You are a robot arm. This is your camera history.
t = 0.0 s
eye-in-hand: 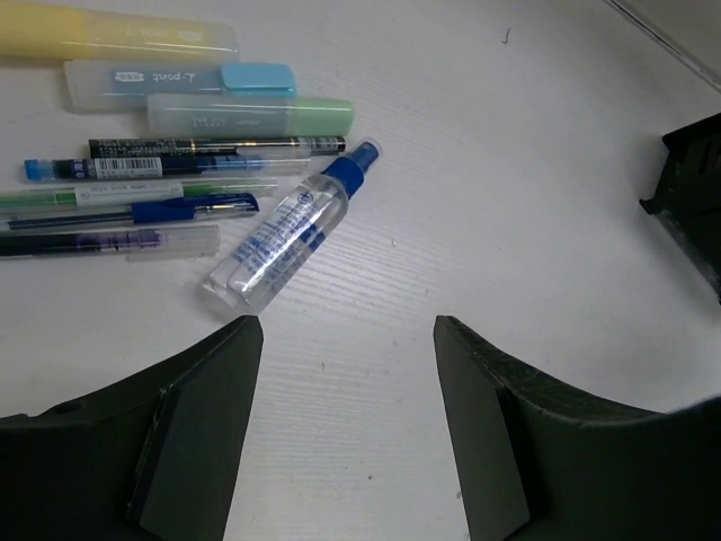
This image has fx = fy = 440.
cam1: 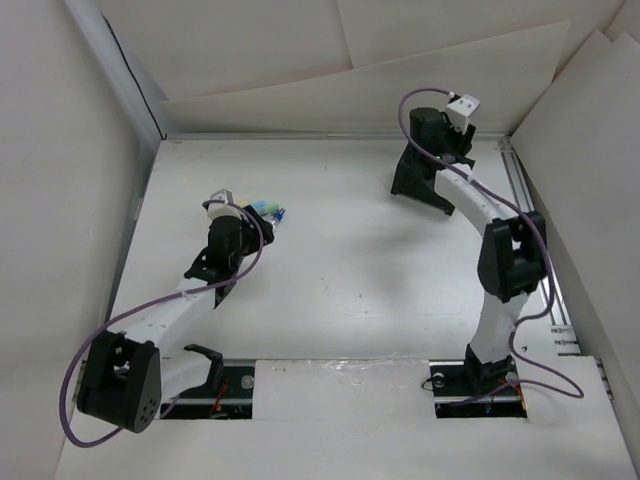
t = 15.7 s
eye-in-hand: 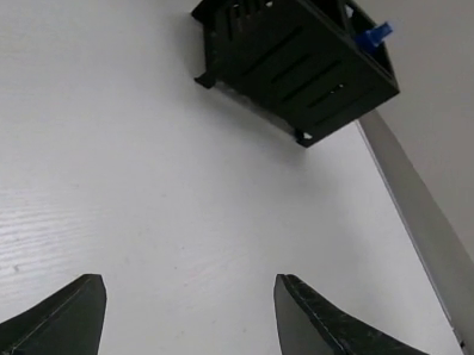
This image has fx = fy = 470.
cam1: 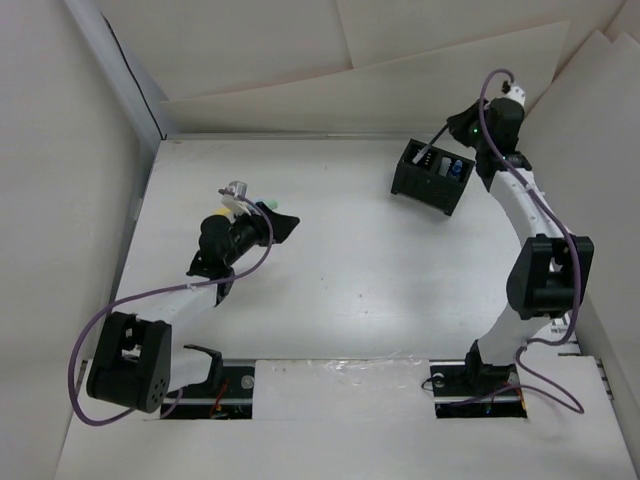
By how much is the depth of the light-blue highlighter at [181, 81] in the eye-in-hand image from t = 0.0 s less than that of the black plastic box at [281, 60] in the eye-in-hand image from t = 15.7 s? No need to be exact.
23 centimeters
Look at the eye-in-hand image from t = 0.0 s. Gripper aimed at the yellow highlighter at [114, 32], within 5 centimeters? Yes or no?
no
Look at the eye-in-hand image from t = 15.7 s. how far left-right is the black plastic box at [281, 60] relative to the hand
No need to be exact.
8 centimeters to the right
